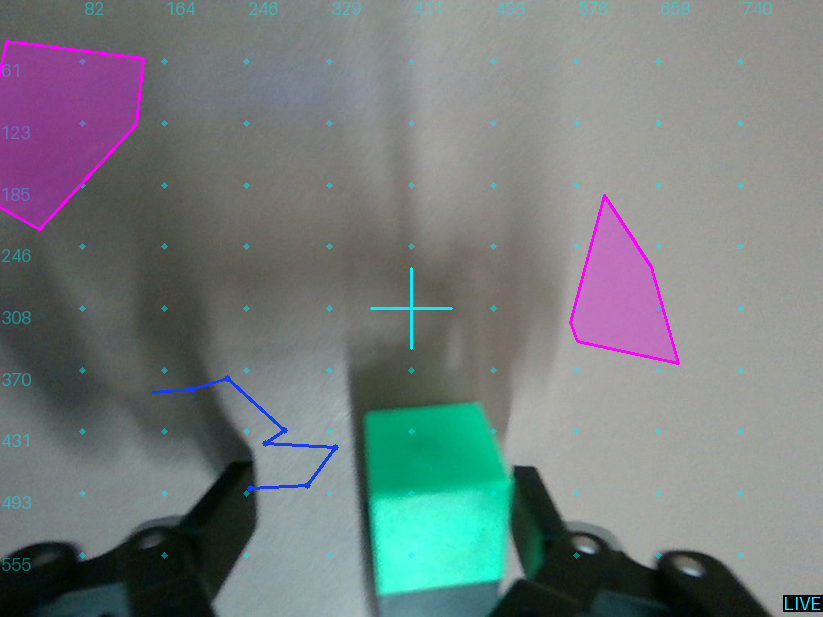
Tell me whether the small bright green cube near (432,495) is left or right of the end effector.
Right.
